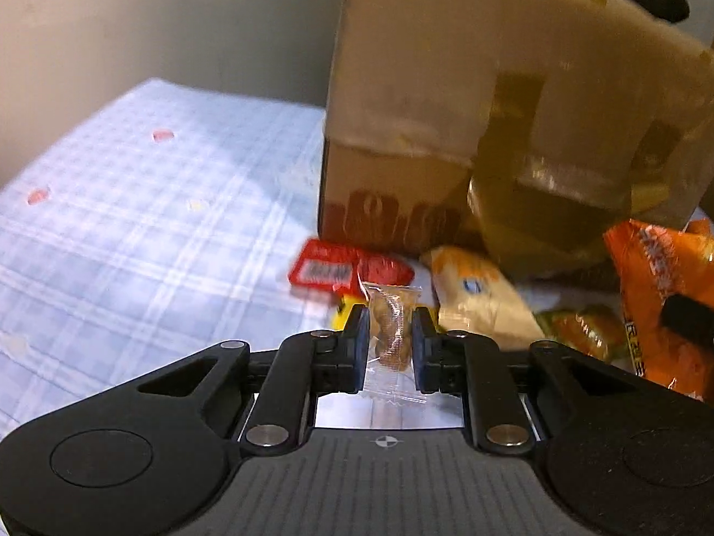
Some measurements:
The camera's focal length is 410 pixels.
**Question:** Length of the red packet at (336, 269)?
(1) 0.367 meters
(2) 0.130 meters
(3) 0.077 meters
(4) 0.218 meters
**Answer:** 3

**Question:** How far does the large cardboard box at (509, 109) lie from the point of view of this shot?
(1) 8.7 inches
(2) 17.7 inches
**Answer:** 1

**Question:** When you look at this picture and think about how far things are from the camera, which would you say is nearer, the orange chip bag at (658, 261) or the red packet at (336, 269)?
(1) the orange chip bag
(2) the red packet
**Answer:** 1

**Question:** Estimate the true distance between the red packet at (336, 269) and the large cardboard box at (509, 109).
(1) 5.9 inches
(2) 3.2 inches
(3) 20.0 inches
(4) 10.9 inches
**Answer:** 1

